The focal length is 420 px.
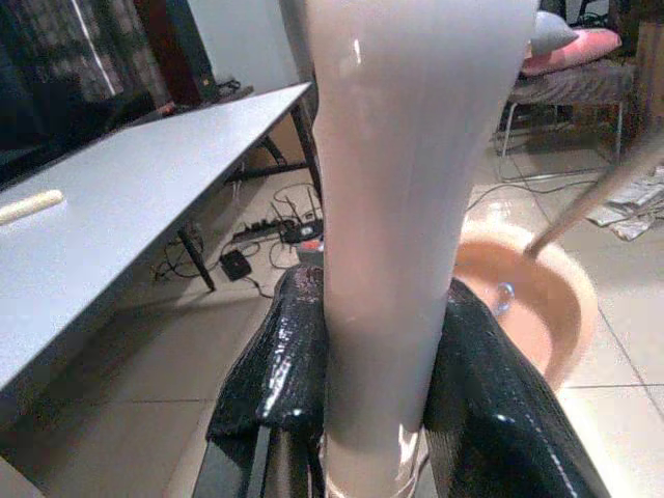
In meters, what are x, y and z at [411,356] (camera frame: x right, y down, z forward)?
(0.012, 0.017, 0.068)

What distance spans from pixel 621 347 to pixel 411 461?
1078mm

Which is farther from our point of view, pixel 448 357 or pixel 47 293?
pixel 47 293

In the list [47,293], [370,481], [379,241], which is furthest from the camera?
[47,293]

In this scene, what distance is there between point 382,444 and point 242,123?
3.142 ft

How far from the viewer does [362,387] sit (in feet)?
0.239

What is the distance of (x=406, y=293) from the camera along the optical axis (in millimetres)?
62

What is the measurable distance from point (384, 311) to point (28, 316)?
479 mm

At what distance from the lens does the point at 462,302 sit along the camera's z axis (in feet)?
0.247

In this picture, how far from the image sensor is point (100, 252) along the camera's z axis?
20.52 inches

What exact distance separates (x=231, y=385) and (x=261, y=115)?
0.991 metres

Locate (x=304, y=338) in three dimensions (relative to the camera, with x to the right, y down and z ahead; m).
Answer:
(-0.005, 0.013, 0.064)

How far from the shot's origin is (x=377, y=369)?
0.070m

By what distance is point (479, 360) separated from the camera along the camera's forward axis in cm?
6.2

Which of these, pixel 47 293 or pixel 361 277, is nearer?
pixel 361 277

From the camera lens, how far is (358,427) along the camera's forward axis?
0.259 ft

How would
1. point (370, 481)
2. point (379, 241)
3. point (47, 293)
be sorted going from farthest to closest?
point (47, 293) → point (370, 481) → point (379, 241)

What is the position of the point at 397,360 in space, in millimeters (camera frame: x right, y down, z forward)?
(10, 18, 68)

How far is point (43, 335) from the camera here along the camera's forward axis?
1.277ft

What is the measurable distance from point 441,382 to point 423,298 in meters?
0.015

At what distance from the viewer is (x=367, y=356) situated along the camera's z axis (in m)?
0.069

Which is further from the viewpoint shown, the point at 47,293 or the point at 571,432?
the point at 47,293
